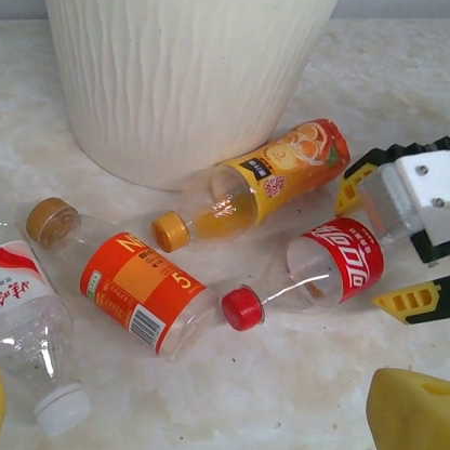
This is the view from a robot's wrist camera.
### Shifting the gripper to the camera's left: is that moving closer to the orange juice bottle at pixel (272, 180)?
no

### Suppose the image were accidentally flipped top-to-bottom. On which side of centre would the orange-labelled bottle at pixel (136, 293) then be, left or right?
left

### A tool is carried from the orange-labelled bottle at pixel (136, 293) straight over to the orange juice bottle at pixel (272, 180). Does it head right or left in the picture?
right

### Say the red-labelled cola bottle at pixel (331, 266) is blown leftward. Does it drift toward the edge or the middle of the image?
the middle

